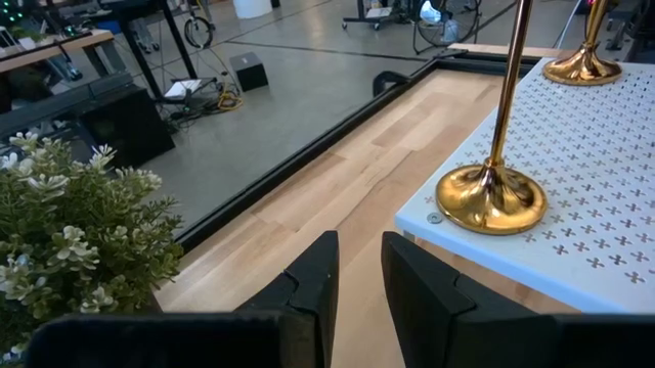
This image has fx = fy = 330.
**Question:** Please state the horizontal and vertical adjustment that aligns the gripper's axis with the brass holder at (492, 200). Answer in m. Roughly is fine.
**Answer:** right 0.09 and down 0.02

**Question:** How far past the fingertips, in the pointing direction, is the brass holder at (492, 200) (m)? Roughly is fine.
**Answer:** 0.09

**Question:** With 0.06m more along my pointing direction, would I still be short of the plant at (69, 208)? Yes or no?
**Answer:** Yes

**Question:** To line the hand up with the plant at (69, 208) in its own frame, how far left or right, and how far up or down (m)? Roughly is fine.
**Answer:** left 0.20 and down 0.04

